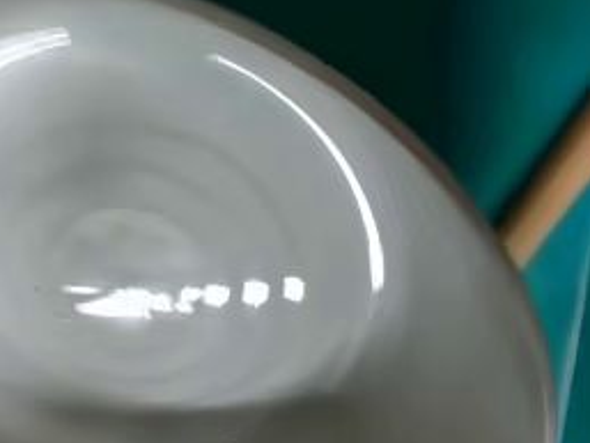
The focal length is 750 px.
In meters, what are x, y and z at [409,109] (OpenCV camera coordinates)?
(0.018, -0.017, 0.116)

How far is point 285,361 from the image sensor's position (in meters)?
0.131

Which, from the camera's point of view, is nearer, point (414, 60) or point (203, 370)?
point (414, 60)

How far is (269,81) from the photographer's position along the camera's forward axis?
0.108 meters

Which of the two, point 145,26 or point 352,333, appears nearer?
point 145,26

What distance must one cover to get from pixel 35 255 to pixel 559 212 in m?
0.086

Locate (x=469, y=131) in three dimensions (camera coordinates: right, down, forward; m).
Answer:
(0.027, -0.014, 0.116)

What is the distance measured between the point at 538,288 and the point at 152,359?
0.068 meters

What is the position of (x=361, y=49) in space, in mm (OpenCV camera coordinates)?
(10, -26, 112)

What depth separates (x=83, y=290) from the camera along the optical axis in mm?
127

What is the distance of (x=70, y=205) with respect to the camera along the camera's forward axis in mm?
121

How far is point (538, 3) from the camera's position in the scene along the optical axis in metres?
0.106

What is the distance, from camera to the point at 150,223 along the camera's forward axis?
4.78 inches

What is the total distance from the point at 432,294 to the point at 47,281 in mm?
64

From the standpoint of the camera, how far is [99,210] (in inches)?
4.77

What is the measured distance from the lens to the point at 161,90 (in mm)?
111

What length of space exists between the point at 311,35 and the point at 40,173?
1.89 inches

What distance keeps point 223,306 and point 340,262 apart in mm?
22

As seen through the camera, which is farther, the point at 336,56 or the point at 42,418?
the point at 42,418

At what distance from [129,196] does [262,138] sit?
2.4 cm

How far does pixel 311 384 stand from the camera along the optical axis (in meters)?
0.131
